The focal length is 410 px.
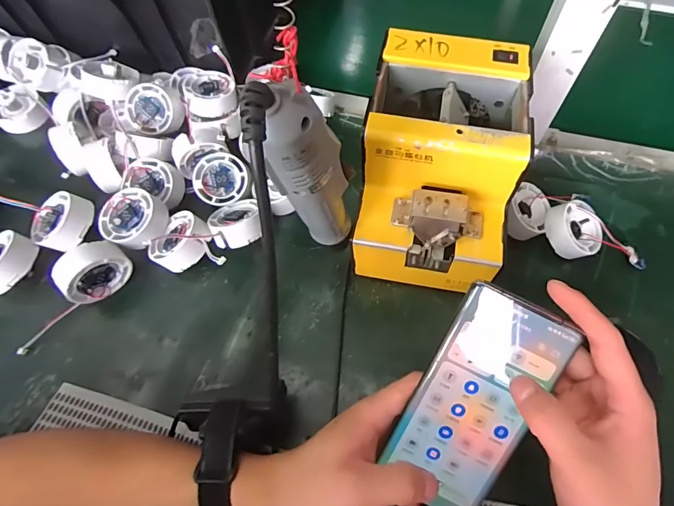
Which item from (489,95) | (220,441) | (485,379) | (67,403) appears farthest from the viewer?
(67,403)

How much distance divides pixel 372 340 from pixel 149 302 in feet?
0.704

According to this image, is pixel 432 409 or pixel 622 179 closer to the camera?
pixel 432 409

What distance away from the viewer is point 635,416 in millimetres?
217

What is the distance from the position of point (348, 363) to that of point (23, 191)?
1.388 ft

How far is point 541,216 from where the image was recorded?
39.1 cm

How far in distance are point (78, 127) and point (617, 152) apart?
1.975 feet

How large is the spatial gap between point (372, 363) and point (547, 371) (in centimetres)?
16.0

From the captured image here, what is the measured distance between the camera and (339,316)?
38.7cm

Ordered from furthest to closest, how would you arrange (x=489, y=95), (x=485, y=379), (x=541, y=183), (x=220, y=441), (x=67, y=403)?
(x=541, y=183), (x=67, y=403), (x=489, y=95), (x=220, y=441), (x=485, y=379)

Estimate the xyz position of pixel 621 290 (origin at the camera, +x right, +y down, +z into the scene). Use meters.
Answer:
(0.279, 0.037, 0.375)

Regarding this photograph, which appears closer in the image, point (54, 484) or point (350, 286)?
point (54, 484)

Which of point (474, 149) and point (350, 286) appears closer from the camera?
point (474, 149)

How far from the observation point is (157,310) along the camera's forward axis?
40.9 centimetres

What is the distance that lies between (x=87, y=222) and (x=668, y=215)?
591 millimetres

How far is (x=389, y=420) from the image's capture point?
0.282 m

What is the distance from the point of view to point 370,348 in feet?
1.238

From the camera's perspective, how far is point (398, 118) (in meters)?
0.286

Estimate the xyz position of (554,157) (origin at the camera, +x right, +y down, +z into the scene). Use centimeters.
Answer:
(24.6, -10.7, 42.8)

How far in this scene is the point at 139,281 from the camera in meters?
0.427

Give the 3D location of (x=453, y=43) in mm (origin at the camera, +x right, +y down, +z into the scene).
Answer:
(99, -176, 320)

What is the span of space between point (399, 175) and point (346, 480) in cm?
21.5

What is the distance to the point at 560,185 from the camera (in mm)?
428
